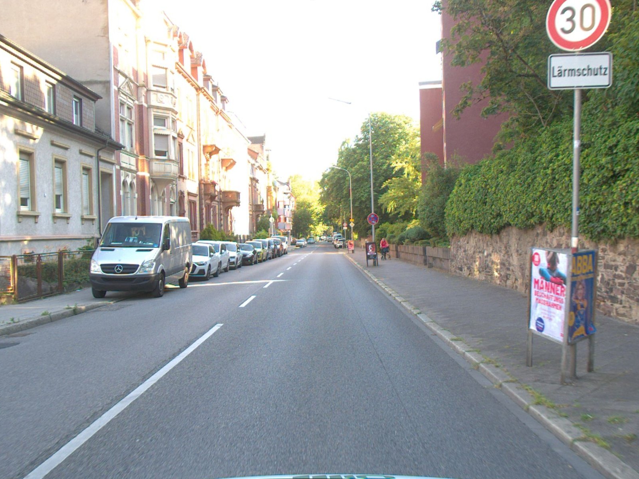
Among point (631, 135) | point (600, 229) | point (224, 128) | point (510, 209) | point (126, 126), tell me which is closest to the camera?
point (631, 135)

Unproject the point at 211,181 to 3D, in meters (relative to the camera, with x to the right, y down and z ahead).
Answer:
(-8.94, -4.56, 53.35)

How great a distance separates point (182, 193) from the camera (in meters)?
45.4

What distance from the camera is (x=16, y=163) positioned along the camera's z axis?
21.3m

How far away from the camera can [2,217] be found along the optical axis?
2032 centimetres

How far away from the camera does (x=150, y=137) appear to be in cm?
3678

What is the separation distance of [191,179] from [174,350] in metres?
41.1

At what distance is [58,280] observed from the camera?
20.1 m

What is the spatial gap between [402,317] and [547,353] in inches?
193

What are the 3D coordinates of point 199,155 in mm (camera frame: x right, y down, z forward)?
(-9733, -6457, 51944)

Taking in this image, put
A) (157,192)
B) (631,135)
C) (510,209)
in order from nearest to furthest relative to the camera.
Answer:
(631,135), (510,209), (157,192)

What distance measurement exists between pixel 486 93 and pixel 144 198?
86.3ft

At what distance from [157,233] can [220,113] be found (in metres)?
42.8

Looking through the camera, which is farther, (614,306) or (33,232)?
(33,232)

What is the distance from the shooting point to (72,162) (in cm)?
2615

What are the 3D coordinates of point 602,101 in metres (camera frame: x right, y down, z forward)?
(4.45, -2.07, 10.18)

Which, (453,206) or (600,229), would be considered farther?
(453,206)

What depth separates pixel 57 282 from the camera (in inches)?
793

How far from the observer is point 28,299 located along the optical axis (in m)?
17.3

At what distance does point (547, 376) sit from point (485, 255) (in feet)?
42.7

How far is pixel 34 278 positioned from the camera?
19857 mm

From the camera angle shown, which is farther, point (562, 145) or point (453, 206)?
point (453, 206)

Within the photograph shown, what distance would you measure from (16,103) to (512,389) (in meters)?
19.5
